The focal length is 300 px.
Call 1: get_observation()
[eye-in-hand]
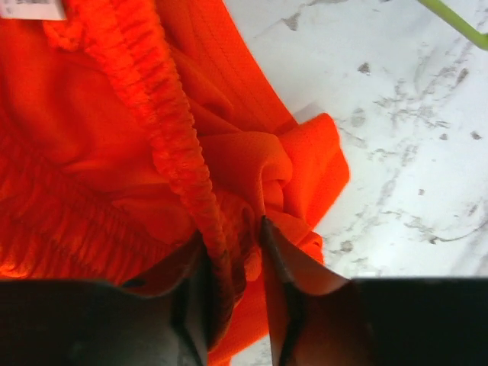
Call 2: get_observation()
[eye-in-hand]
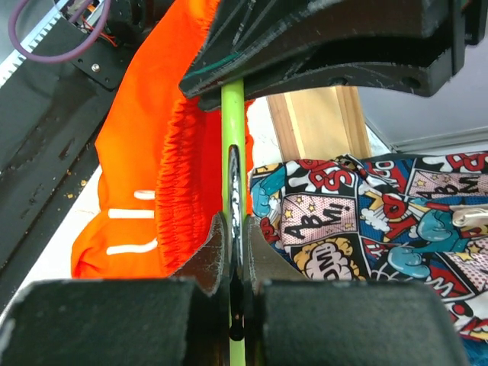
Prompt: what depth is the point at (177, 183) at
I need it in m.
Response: 0.210

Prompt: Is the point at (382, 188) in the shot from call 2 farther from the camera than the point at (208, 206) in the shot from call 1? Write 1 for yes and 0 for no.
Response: 1

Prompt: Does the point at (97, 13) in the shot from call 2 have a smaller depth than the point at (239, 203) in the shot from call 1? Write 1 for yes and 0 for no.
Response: 0

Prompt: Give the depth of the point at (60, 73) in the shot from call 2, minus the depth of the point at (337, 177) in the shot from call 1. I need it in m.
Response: 0.207

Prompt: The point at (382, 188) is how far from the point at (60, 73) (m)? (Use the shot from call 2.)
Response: 0.543

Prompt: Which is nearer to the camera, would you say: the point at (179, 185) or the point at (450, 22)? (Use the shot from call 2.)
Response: point at (450, 22)

